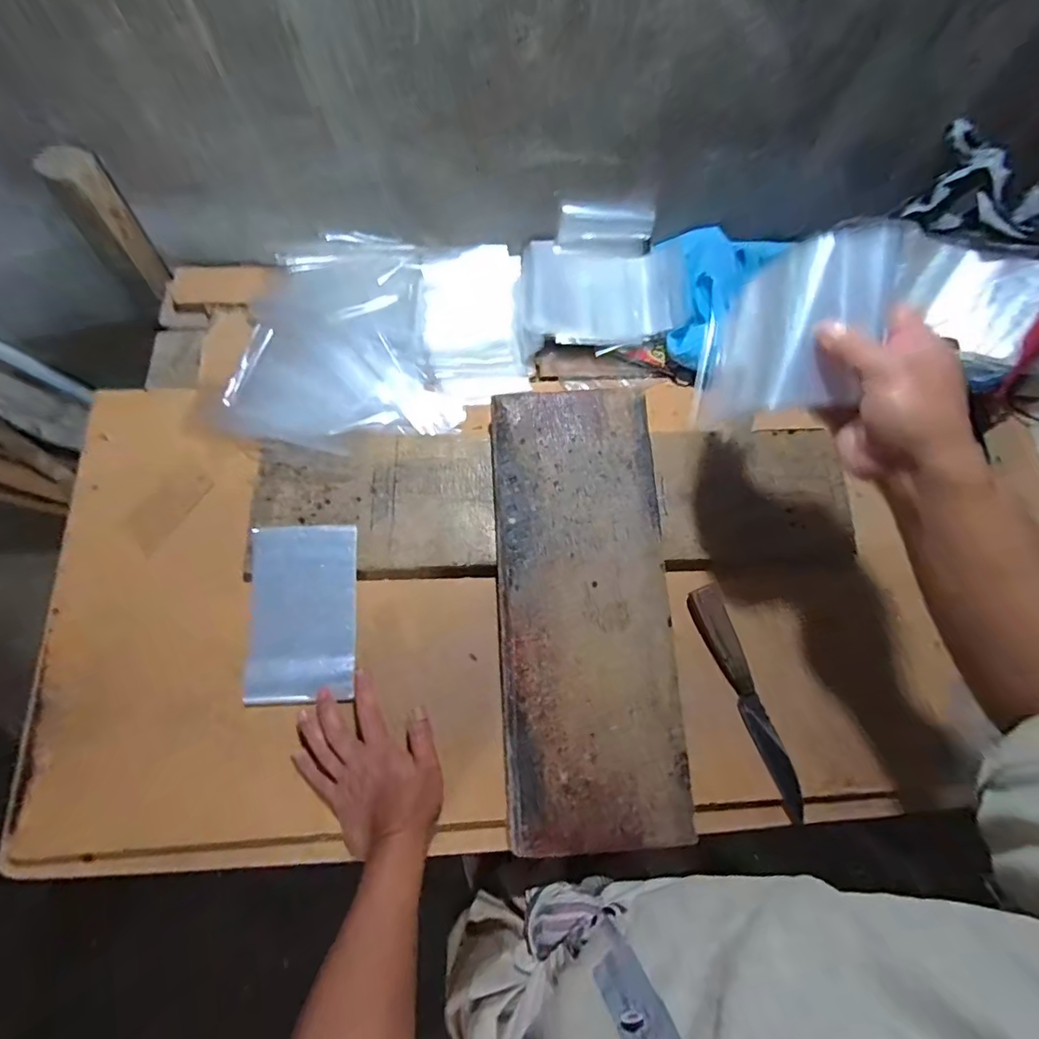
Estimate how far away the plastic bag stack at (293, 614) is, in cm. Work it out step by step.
Opposite edges: (300, 526), (298, 704)
Physical size ≈ 19.4 cm
Size in pixels = √((300 − 298)² + (704 − 526)²) = 178 px
Focal length ≈ 510 px
Depth = focal length × physical size ÷ size in pixels = 510 × 19.4 ÷ 178 = 55.6 cm
